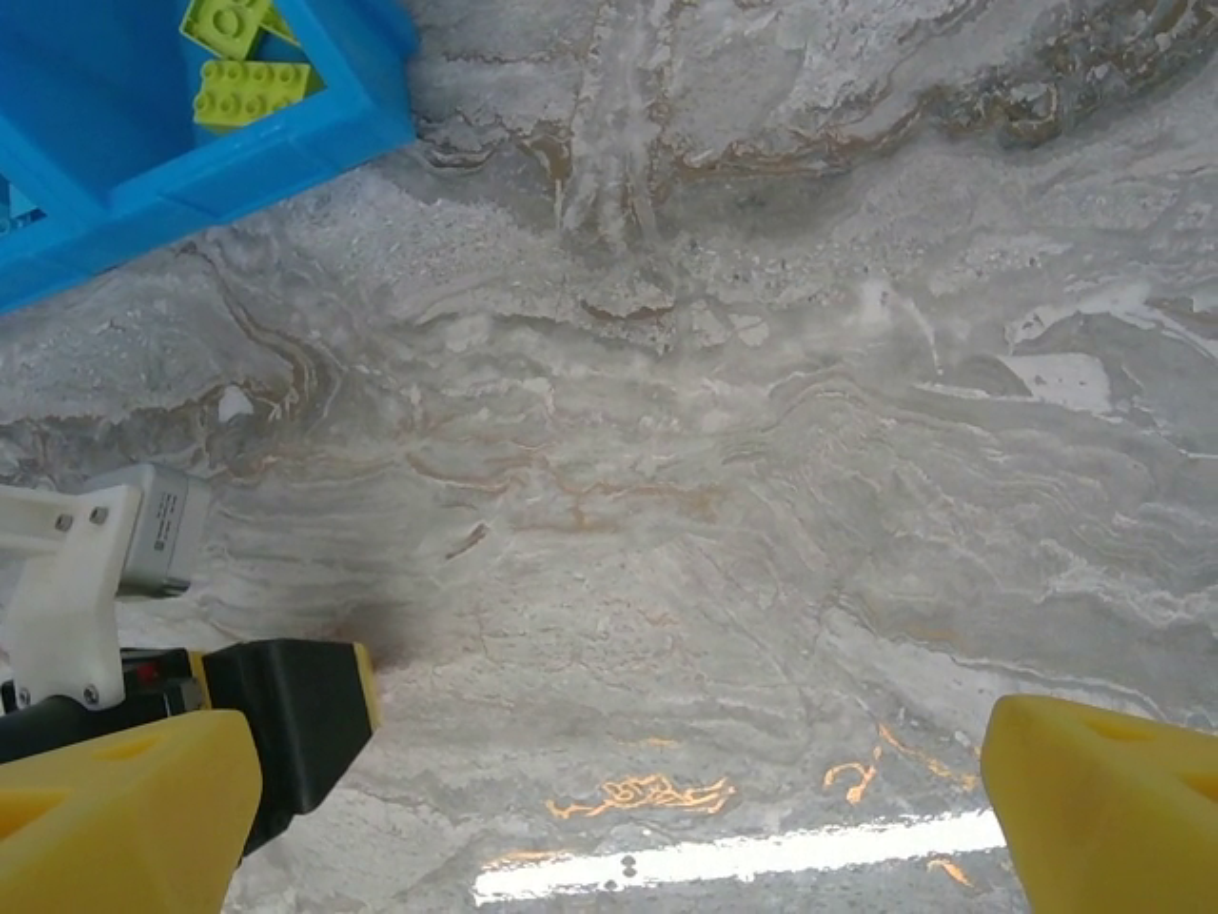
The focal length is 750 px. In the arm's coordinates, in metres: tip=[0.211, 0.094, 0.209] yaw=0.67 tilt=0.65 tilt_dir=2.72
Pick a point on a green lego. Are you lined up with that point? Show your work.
Green lego: at (235, 39)
Spot straight below the gripper: (795, 612)
Offset right in the picture ≈ -0.254 m
Offset up in the picture ≈ 0.282 m
Picture right, in the arm's axes = (cos(yaw), sin(yaw)) = (cos(0.67), sin(0.67)) = (0.784, 0.621)
Picture up, in the arm's axes = (-sin(yaw), cos(yaw)) = (-0.621, 0.784)
Move = offset right * picture right + offset up * picture up = -0.254 * (0.784, 0.621) + 0.282 * (-0.621, 0.784) = (-0.374, 0.063) m
New position = tip + move = (0.211, 0.094) + (-0.374, 0.063) = (-0.163, 0.157) m
Length of the move = sqrt((-0.374)^2 + 0.063^2) = 0.379 m
Lined up (within 0.02 m)? 0.379 >= 0.02, so no
